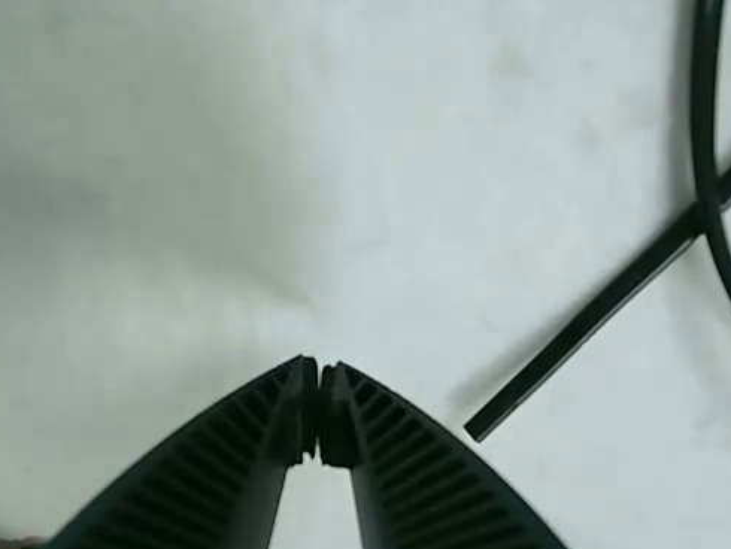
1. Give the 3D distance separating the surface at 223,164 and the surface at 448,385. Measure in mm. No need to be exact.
They're about 69 mm apart.
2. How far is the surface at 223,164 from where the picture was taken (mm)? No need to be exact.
Its depth is about 131 mm.
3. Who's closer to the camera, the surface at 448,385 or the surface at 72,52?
The surface at 72,52 is closer to the camera.
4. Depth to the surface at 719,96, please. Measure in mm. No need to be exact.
I'd say 128 mm.
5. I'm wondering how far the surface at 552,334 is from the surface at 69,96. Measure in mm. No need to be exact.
~108 mm
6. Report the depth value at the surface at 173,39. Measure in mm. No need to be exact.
Around 121 mm.
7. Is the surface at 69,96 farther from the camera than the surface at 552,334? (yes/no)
no
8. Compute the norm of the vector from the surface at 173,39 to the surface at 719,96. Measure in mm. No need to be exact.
Just about 99 mm.
